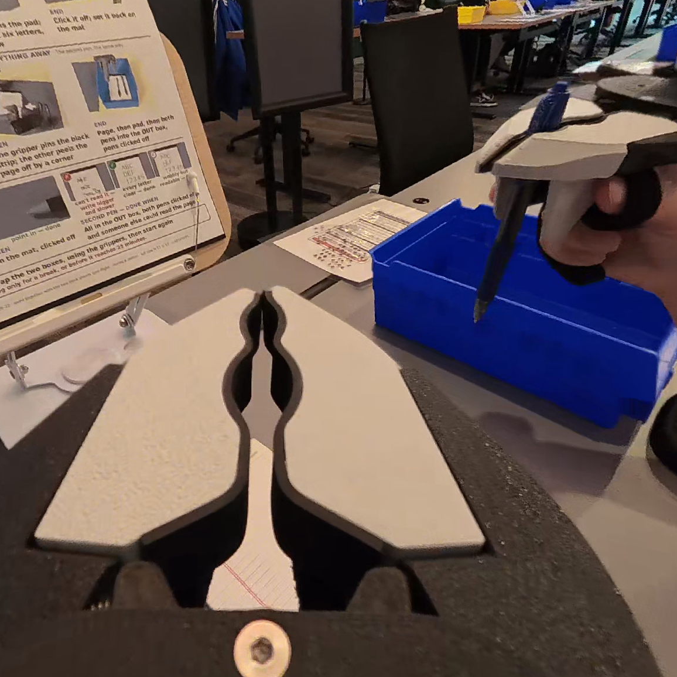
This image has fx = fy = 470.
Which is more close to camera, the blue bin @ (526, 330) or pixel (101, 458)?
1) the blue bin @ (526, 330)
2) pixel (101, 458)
2
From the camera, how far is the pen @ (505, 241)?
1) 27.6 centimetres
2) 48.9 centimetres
1
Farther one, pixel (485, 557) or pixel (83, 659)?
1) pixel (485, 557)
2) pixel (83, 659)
1
